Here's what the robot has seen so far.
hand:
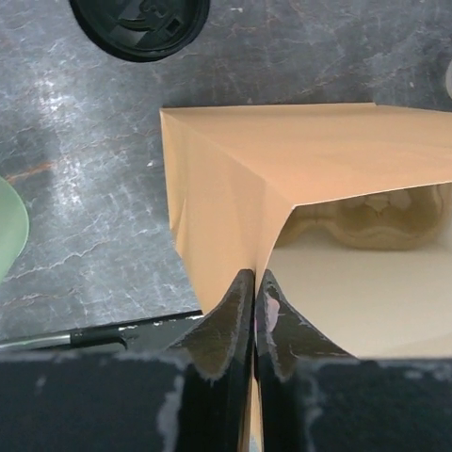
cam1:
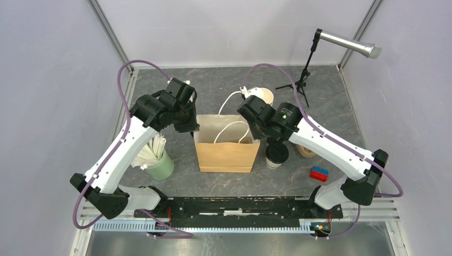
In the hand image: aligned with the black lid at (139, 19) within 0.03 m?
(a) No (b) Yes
(a)
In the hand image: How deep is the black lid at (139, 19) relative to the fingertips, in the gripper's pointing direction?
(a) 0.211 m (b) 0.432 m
(a)
